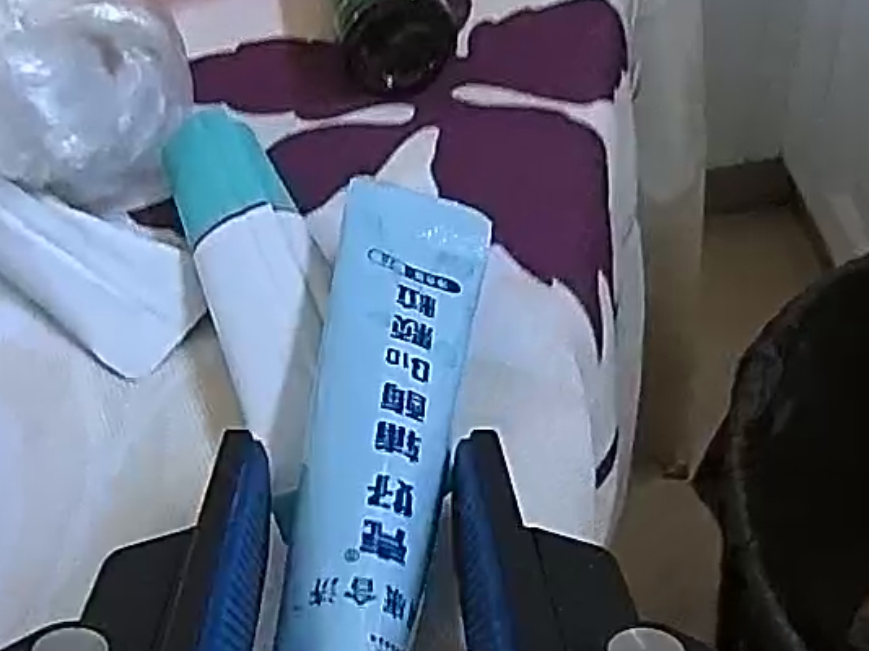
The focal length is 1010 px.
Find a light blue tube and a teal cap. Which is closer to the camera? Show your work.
Light blue tube: at (409, 262), depth ≈ 13.6 cm
Teal cap: at (218, 168), depth ≈ 16.3 cm
Compare the depths: 13.6 < 16.3
Answer: light blue tube
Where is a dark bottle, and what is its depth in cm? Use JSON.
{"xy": [391, 13], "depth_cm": 18.9}
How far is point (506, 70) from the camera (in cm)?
20.2
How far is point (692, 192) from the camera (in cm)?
50.3
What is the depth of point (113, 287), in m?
0.162
